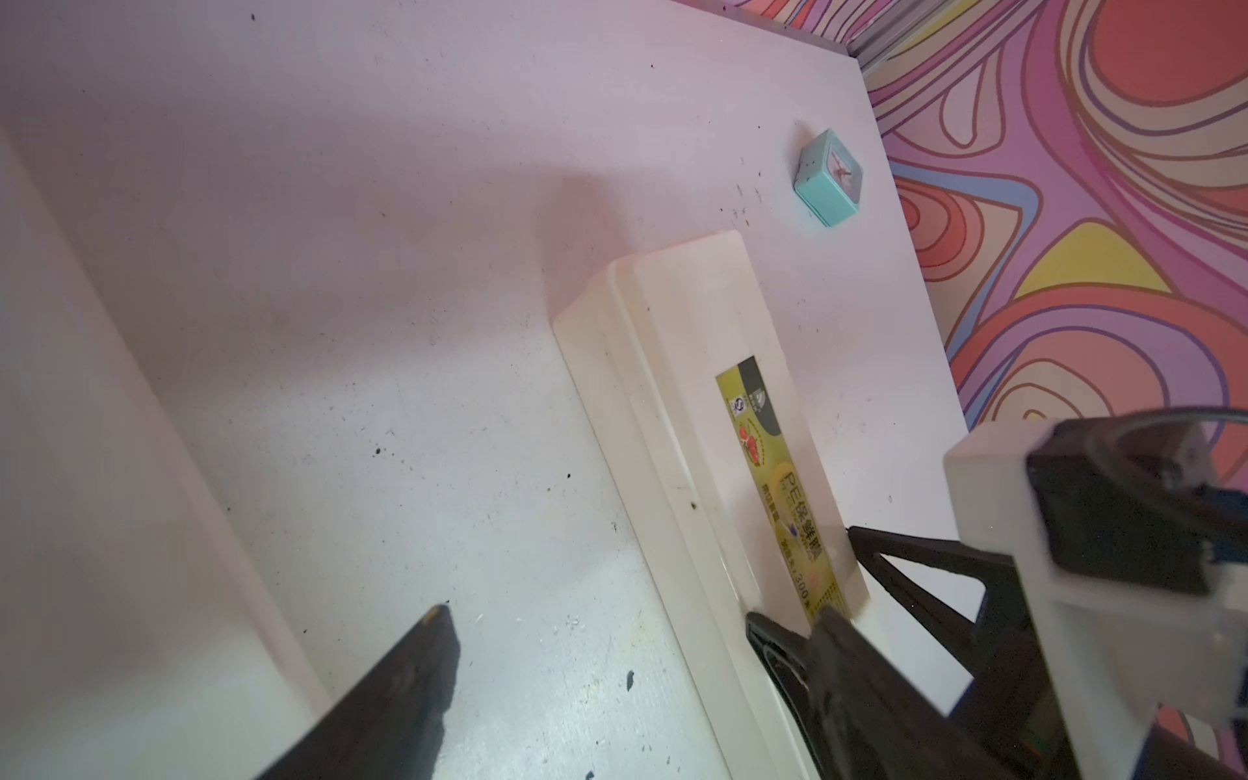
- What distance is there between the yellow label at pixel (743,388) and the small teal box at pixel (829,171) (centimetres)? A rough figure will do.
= 29
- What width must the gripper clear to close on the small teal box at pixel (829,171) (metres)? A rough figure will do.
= 0.08
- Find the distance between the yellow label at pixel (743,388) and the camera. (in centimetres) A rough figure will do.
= 22
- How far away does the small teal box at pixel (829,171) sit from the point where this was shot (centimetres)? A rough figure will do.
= 40
